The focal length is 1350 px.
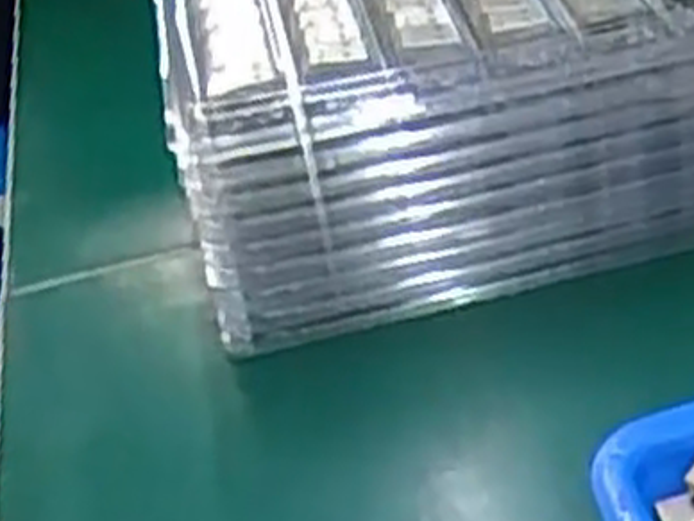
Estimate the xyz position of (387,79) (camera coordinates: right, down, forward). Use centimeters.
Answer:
(1.2, -5.4, 40.6)

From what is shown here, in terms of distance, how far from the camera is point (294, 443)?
41.9 centimetres

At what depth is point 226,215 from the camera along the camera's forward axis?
1.355 feet

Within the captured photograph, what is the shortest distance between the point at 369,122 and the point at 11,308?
152 millimetres

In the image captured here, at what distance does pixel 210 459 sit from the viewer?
0.415 m

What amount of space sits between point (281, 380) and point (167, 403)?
35mm

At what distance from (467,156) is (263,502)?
118mm

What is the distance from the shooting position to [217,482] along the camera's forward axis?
1.349 feet

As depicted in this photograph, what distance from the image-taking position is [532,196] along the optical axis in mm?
415

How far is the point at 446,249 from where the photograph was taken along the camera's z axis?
423mm

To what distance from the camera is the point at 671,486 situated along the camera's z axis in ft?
1.080

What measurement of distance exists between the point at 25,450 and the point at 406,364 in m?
0.115

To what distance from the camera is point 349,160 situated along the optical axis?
15.98 inches

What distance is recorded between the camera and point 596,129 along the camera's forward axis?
1.325 ft

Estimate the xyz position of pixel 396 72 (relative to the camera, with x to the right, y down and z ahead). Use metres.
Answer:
(0.015, -0.057, 0.408)

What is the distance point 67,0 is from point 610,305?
0.372 meters

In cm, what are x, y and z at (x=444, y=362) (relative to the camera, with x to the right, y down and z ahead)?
(3.1, 3.2, 42.6)

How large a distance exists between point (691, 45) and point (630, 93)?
0.024 m
